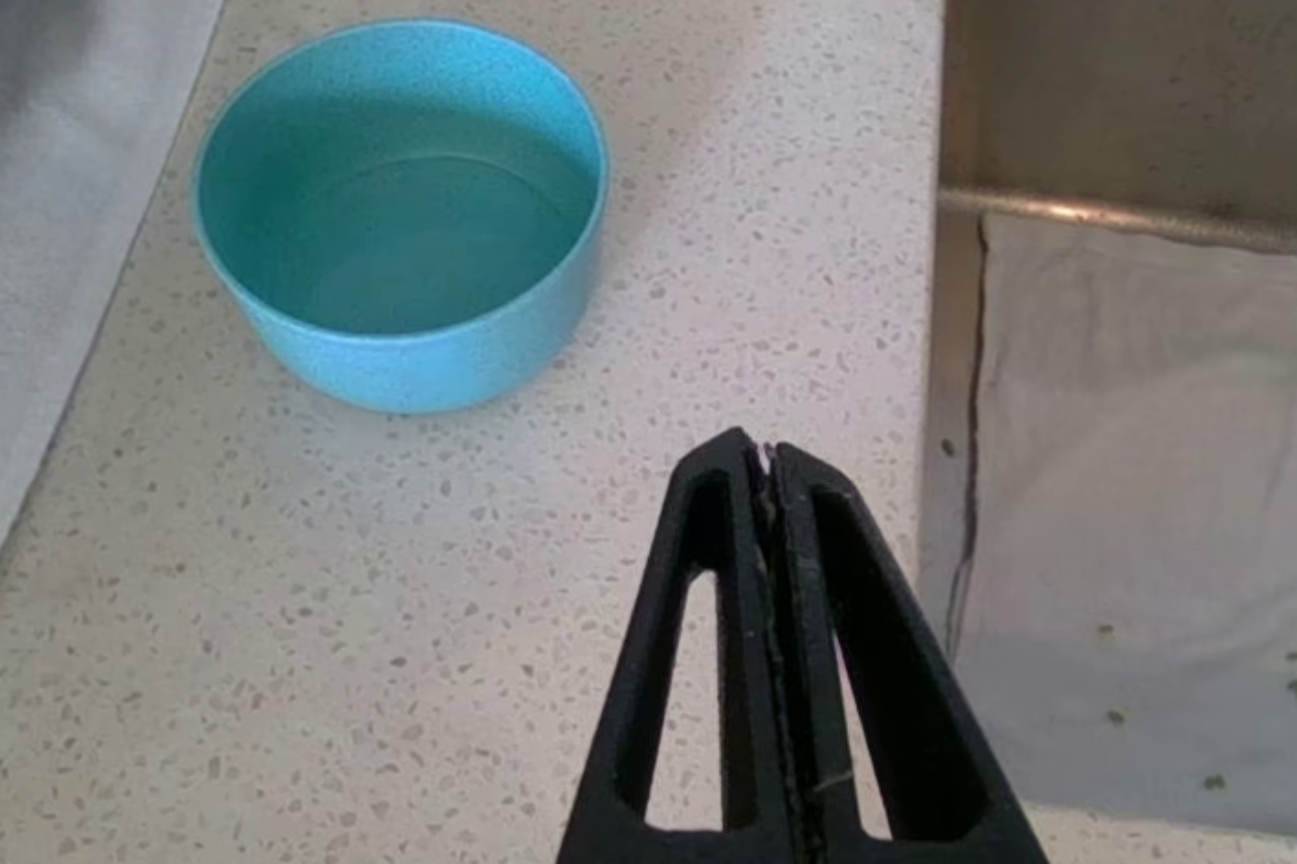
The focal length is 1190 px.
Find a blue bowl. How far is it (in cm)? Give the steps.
Pixel: (397, 215)
Opposite edges: (193, 217), (602, 217)
Apparent span = 602 - 193 = 409 px
Actual span ~ 11.0 cm
Distance from the camera = focal length * actual span / apparent span = 1190 * 11.0 / 409 = 32.0 cm
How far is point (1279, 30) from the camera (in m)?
0.520
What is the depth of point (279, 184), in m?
0.341
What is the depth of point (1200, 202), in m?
0.605
